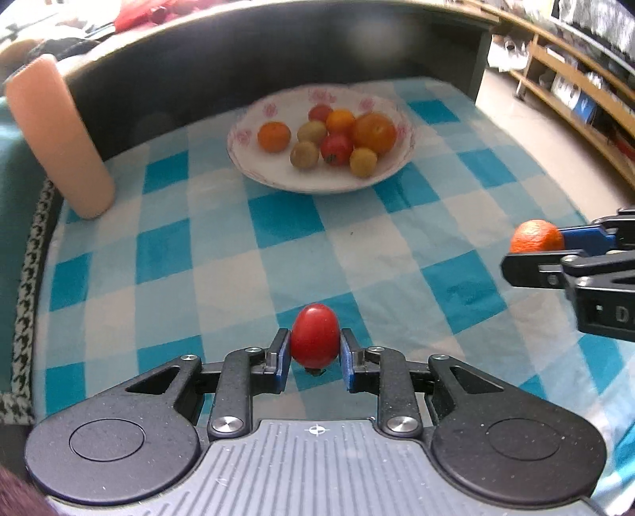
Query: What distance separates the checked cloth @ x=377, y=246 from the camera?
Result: 9 in.
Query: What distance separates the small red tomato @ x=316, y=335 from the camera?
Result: 5 in.
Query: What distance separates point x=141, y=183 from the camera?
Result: 11 in.
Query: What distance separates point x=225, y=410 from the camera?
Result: 3 in.
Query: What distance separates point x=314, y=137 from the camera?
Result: 10 in.
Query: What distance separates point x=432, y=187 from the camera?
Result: 10 in.
